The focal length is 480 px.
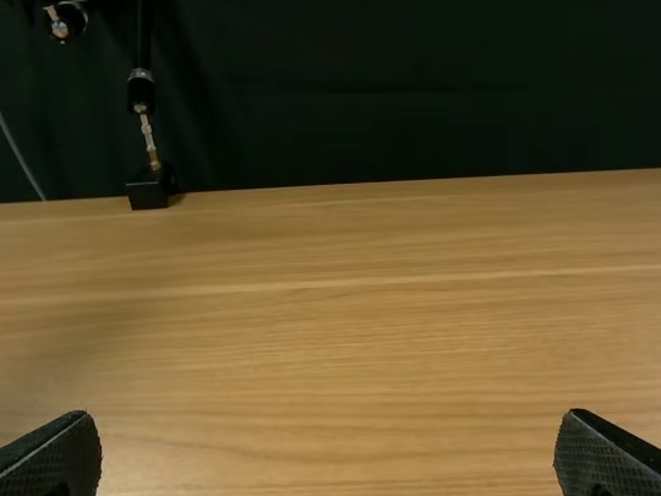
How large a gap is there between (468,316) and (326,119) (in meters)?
0.407

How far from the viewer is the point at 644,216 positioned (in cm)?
49.6

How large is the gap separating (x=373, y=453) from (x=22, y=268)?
1.324ft

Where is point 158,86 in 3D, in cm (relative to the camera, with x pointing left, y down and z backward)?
(24.0, -22.6, -66.4)

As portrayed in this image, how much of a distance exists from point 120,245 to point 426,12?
1.531 ft

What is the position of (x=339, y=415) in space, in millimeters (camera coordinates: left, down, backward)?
(-6, 103, -289)

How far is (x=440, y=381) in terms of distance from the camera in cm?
31.0

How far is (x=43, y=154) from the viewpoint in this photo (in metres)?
0.707

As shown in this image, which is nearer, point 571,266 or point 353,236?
point 571,266

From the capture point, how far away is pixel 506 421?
0.915 feet

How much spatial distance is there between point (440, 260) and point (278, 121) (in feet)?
1.167

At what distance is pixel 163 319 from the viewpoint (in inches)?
15.15

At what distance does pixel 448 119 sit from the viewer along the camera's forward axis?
67.4cm

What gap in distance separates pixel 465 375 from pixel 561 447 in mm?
231

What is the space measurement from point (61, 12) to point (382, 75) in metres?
0.381

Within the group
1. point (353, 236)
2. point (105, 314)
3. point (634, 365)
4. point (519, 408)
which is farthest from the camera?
point (353, 236)

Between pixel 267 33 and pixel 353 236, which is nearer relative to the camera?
pixel 353 236

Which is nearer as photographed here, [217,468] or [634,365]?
[217,468]

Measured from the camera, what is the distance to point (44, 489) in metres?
0.077

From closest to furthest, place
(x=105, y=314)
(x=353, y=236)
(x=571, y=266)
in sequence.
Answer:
1. (x=105, y=314)
2. (x=571, y=266)
3. (x=353, y=236)

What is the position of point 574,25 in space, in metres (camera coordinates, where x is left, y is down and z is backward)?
(-0.310, -0.283, -0.611)

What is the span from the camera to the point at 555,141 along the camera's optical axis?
0.685m

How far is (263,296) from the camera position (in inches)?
15.99
